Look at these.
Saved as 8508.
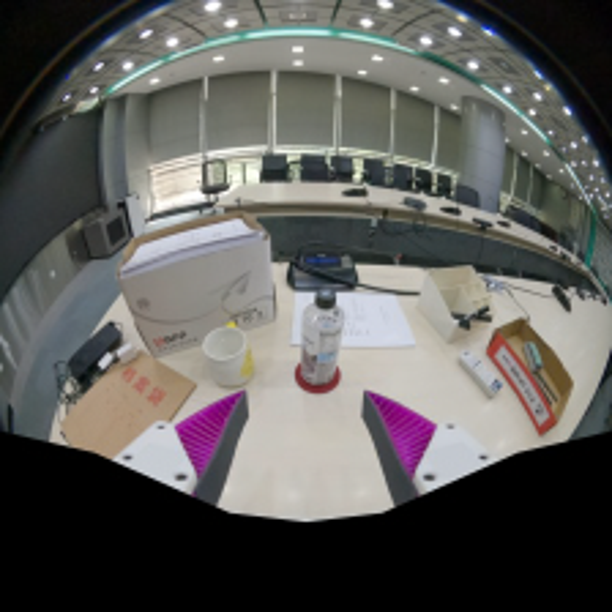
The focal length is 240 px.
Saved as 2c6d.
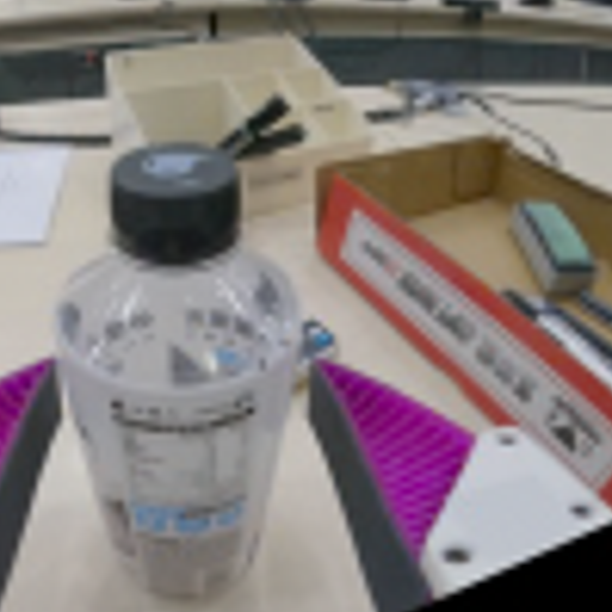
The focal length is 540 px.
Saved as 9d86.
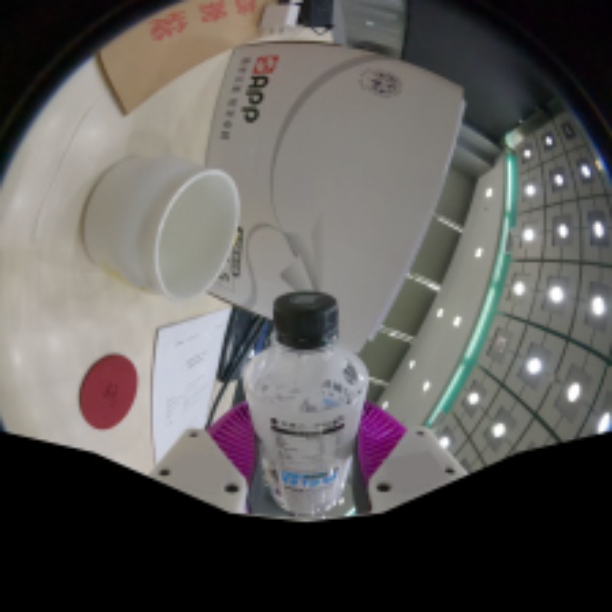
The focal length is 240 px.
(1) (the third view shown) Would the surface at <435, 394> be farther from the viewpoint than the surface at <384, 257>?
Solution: Yes
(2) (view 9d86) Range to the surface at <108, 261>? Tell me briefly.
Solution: 0.10 m.
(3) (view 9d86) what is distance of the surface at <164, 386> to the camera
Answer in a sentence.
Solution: I'd estimate 0.27 m.
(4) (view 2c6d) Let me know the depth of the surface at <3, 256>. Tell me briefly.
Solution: 0.38 m from the camera.
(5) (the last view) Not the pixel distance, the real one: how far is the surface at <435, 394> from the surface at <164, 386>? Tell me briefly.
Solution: approx 3.93 m
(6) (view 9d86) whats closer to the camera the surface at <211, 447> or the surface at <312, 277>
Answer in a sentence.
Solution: The surface at <211, 447> is nearer the lens.
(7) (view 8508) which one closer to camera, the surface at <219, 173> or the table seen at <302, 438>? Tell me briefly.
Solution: Closer: the table seen at <302, 438>
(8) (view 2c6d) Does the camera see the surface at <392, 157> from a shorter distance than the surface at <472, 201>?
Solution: Yes
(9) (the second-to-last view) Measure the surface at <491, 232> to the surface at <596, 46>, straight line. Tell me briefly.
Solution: Close to 2.58 m.
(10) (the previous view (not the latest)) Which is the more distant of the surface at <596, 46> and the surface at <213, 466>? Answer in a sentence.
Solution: The surface at <596, 46> is deeper.
